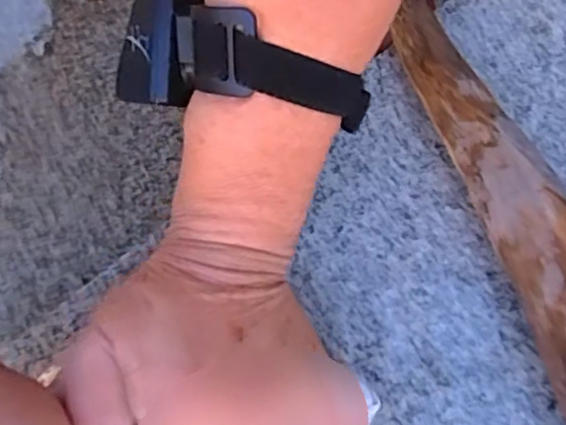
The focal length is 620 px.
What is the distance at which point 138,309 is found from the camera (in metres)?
0.259

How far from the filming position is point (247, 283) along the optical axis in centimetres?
27.8

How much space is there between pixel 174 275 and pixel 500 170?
161 mm

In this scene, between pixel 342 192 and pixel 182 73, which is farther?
pixel 342 192

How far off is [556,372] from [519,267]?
51 mm

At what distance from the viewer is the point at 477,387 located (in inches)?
11.92

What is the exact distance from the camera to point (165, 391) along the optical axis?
243 mm

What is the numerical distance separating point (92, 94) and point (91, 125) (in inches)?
1.07

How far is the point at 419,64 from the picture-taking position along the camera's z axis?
35.0 cm

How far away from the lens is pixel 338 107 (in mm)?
281

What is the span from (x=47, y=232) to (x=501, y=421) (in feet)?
1.041

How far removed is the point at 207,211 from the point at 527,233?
14.7cm

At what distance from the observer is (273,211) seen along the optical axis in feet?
0.922

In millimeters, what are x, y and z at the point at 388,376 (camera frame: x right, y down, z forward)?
(55, 82, 313)

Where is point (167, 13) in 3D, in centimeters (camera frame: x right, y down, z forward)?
(-4.9, -9.0, 29.2)

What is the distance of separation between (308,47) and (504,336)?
0.177 metres

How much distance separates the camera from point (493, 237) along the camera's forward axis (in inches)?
11.80

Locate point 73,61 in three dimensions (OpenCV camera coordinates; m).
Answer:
(-0.152, -0.116, 0.518)

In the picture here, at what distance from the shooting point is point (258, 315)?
0.893 feet
